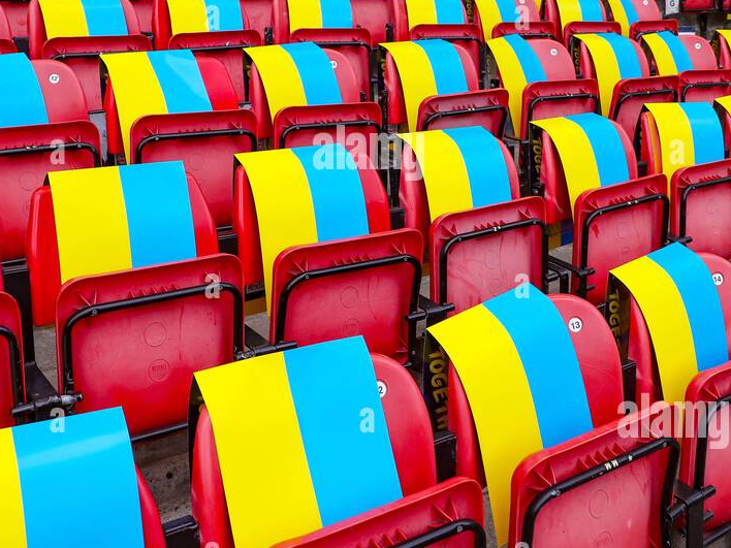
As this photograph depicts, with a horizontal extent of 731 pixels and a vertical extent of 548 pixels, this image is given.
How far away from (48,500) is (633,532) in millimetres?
1038

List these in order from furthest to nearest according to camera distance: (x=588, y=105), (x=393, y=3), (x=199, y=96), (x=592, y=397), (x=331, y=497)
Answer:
(x=393, y=3) → (x=588, y=105) → (x=199, y=96) → (x=592, y=397) → (x=331, y=497)

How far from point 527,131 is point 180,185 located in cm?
145

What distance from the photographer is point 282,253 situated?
6.55 ft

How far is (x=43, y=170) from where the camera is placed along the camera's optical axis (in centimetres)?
232

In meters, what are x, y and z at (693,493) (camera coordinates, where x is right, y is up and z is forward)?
(0.62, -0.41, 1.82)

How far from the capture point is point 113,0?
3.44 m

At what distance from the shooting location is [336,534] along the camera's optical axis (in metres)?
1.31

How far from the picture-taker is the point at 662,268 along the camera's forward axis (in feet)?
6.80

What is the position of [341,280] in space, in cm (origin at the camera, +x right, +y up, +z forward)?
(-5, -1, 207)

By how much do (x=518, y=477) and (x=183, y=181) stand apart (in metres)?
1.06

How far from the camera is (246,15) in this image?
4.04m

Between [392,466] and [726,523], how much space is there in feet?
2.65

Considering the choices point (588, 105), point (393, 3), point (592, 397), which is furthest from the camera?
point (393, 3)

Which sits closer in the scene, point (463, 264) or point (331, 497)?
point (331, 497)

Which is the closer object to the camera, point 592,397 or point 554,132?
point 592,397

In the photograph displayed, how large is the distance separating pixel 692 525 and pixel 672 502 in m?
0.08

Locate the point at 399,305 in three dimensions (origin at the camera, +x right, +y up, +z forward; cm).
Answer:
(8, -7, 219)

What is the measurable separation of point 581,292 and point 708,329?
0.52 m

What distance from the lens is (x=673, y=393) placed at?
201 cm

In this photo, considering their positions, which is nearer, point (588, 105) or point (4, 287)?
point (4, 287)

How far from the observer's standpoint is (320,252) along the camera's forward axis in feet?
6.69

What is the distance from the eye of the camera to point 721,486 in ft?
6.36
